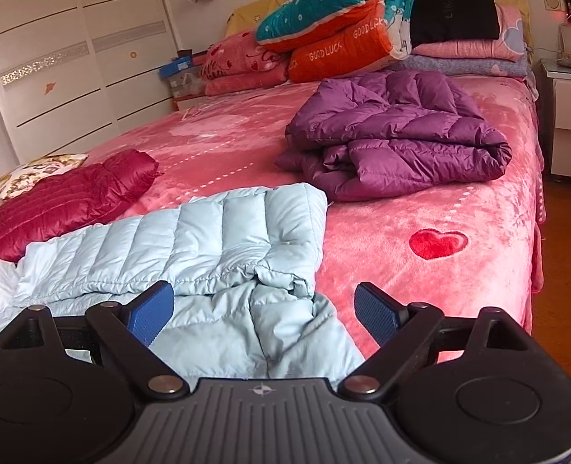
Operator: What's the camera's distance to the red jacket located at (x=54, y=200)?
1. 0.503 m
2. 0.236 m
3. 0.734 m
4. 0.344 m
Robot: 1. 0.503 m
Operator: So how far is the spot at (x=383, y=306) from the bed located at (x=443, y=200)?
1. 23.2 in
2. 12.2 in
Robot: 2. 12.2 in
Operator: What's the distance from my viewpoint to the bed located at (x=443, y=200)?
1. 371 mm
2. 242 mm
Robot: 1. 371 mm
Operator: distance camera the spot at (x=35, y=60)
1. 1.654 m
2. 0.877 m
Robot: 1. 1.654 m
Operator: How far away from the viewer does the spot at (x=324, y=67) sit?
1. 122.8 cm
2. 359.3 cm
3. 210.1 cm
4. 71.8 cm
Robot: 1. 122.8 cm
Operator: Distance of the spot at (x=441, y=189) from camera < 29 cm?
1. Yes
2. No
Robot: 2. No
